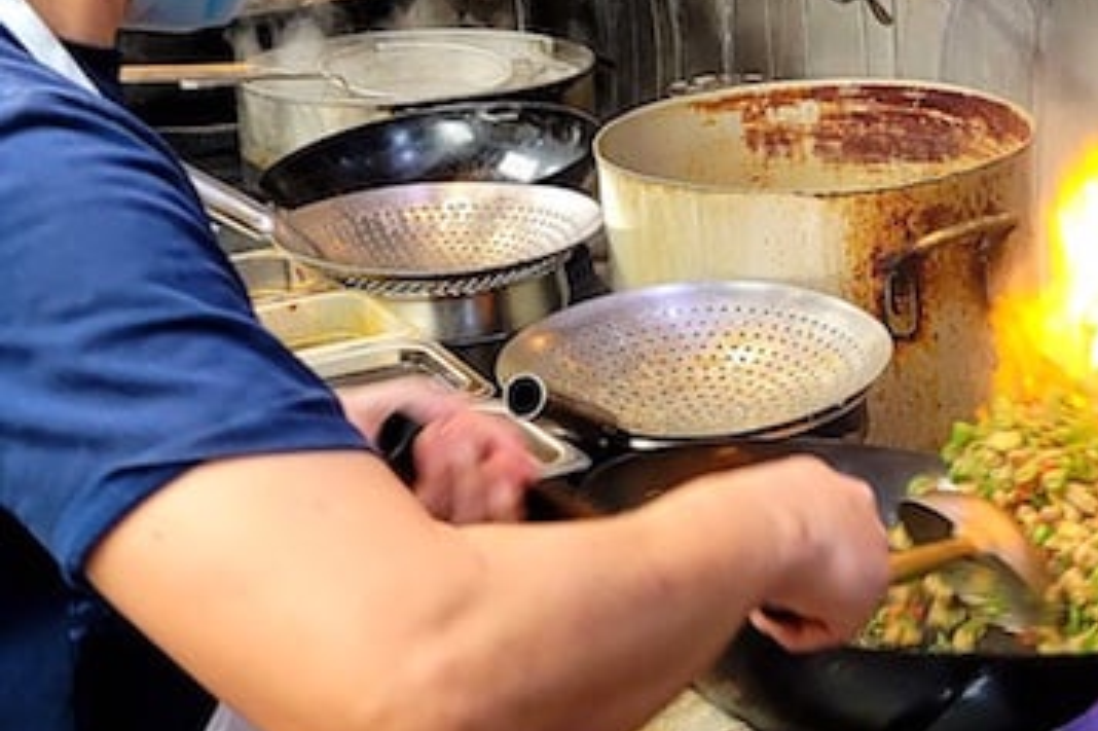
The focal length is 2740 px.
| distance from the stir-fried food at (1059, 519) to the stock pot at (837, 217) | 0.36 m |
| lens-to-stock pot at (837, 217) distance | 2.07 m |
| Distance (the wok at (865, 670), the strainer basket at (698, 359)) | 0.54 m |
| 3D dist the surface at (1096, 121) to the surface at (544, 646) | 1.43 m |
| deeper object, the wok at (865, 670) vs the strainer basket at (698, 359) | the strainer basket |
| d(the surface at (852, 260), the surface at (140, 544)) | 1.00 m |
